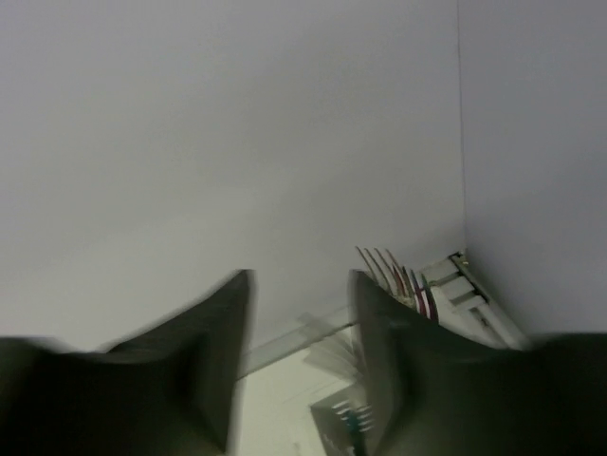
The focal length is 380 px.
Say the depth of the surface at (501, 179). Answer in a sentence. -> The estimated depth of the surface at (501, 179) from the camera is 32 centimeters.
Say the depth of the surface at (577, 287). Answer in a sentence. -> The estimated depth of the surface at (577, 287) from the camera is 28 centimeters.
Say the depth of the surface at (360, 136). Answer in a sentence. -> The estimated depth of the surface at (360, 136) from the camera is 31 centimeters.
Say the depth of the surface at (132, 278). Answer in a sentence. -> The estimated depth of the surface at (132, 278) from the camera is 33 centimeters.
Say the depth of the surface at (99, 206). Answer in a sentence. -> The estimated depth of the surface at (99, 206) from the camera is 28 centimeters.
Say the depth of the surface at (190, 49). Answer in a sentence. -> The estimated depth of the surface at (190, 49) from the camera is 23 centimeters.
